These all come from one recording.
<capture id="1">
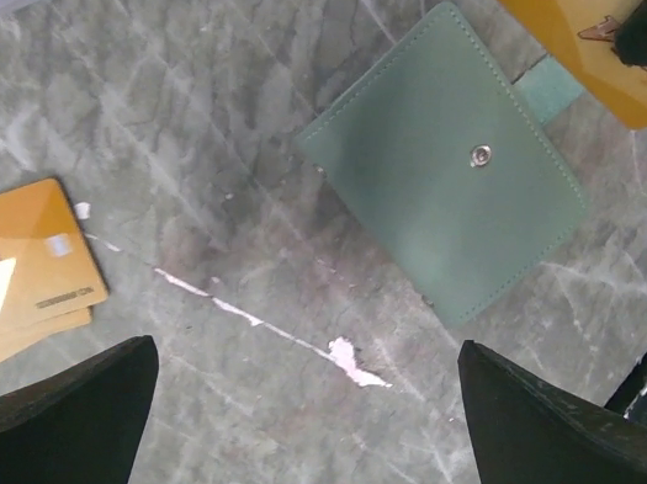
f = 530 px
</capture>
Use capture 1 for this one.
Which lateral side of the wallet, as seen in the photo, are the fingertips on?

left

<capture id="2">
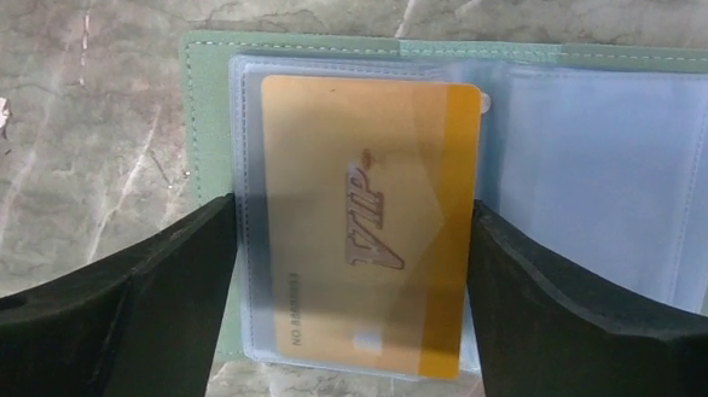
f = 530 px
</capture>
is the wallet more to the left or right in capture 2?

right

